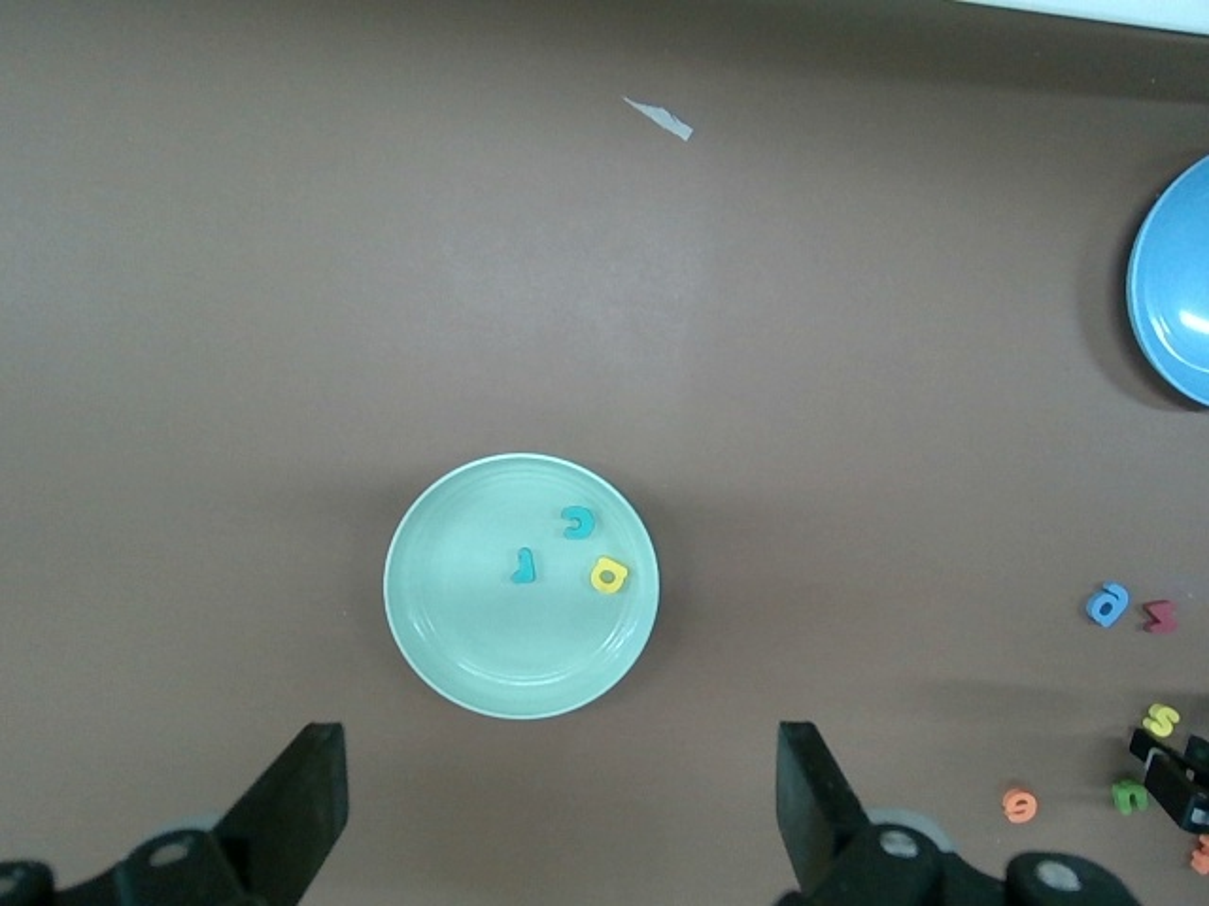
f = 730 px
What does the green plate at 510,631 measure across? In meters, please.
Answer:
0.196 meters.
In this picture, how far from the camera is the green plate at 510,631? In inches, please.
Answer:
21.6 inches.
